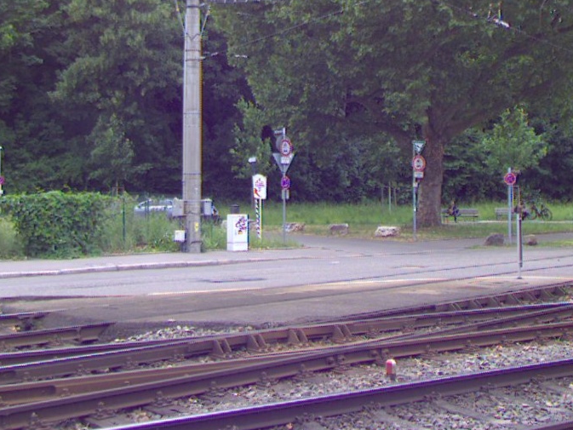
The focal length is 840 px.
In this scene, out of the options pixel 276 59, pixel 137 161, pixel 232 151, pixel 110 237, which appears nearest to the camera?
pixel 110 237

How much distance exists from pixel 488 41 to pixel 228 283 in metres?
26.5

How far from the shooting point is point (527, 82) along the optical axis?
36.9 meters

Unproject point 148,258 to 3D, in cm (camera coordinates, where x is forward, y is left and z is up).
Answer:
(2202, 365, -110)

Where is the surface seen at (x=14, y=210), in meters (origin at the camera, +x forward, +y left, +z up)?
(22.53, 7.42, 0.11)

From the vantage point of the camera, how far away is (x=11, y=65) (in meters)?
53.8

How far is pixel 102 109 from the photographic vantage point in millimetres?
50584

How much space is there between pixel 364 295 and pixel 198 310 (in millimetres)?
2916

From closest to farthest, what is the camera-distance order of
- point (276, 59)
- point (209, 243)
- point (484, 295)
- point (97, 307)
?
point (97, 307) < point (484, 295) < point (209, 243) < point (276, 59)

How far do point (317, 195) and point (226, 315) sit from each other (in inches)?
1917

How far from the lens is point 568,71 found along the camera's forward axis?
120 feet

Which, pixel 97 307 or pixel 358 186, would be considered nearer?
pixel 97 307

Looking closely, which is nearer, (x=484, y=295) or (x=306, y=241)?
(x=484, y=295)

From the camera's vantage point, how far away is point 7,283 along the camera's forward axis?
1518cm

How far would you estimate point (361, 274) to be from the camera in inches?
618

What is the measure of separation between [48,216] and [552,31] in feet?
74.8

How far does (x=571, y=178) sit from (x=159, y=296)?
54847mm

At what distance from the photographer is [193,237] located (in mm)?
25550

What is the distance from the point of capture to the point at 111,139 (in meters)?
48.2

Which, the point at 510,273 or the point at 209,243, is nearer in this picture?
the point at 510,273

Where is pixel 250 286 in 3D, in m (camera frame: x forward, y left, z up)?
(13.60, 0.60, -1.11)

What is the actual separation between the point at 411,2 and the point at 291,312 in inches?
825

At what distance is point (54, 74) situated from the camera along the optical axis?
54771mm
